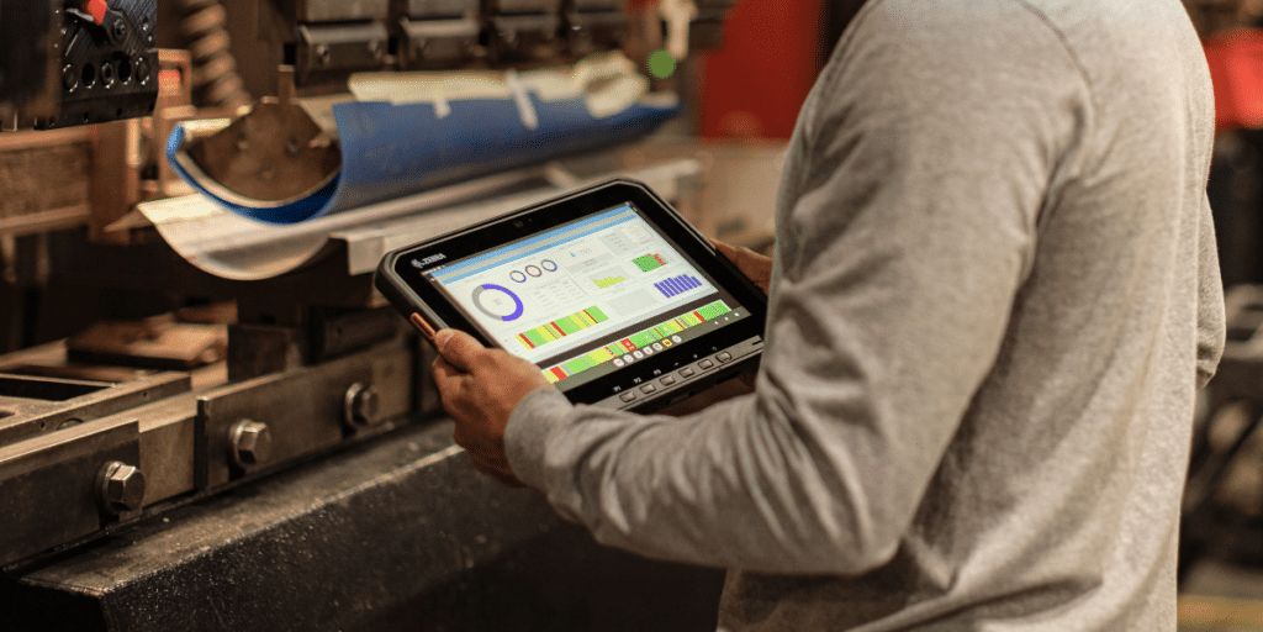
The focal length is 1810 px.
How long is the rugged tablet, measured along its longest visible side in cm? About 33 cm.
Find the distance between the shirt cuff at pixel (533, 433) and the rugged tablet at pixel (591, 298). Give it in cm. About 24 cm.
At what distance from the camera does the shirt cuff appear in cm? About 134 cm.
